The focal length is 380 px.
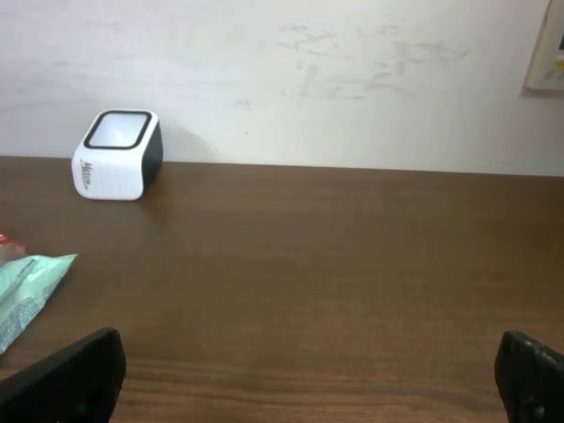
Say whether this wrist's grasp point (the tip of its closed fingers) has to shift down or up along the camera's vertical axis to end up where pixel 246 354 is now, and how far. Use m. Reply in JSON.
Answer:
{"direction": "down", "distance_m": 0.078}

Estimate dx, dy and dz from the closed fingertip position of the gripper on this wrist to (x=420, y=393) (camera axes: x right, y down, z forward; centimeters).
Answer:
(9.4, 9.8, 17.6)

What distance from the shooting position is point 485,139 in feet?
1.936

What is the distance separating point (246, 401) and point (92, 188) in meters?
0.369

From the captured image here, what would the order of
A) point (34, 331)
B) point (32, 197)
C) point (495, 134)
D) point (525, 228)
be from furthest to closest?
point (495, 134), point (32, 197), point (525, 228), point (34, 331)

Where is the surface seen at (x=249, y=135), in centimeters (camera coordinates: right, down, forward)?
(-5.0, -12.1, 61.5)

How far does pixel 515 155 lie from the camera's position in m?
0.599

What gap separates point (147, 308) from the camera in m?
0.349

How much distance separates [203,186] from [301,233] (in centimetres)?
18.5

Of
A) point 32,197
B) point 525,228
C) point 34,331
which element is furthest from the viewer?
point 32,197

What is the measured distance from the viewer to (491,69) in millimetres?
541

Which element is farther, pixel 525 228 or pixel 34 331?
pixel 525 228

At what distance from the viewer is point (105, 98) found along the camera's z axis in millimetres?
601

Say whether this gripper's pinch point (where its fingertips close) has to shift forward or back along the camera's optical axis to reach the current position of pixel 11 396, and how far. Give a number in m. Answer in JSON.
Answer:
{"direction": "back", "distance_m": 0.030}

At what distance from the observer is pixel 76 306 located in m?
0.353

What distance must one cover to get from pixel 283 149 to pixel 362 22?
0.721 ft

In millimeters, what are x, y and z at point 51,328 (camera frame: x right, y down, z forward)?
(-192, 98, 330)

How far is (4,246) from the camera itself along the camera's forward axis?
15.15 inches

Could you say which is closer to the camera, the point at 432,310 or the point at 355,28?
the point at 432,310

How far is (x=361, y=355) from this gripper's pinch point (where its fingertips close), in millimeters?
228

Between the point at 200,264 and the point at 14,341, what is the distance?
162 mm

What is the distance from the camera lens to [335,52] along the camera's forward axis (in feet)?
1.792

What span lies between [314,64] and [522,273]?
38.9 cm

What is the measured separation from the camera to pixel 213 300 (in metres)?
0.357

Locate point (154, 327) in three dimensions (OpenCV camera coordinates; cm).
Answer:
(-10.7, 9.8, 32.9)

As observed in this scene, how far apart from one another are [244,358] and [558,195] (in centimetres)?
53.4

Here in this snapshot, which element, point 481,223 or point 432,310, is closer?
point 432,310
